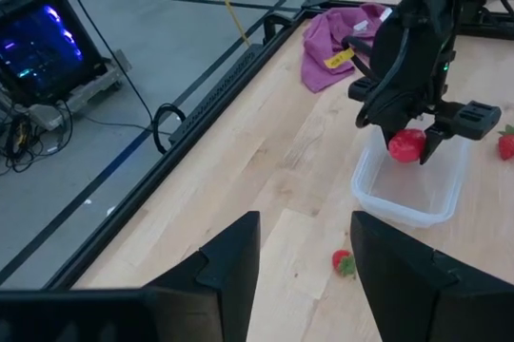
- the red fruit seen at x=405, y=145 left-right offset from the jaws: Right by 14.8 centimeters.
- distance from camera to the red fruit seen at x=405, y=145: 39.1 centimeters.
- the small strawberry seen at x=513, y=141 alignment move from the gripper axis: Right by 31.2 centimeters, then down by 4.6 centimeters.
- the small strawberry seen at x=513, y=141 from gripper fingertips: 44.8 centimeters.
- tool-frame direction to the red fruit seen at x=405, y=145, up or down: Down.
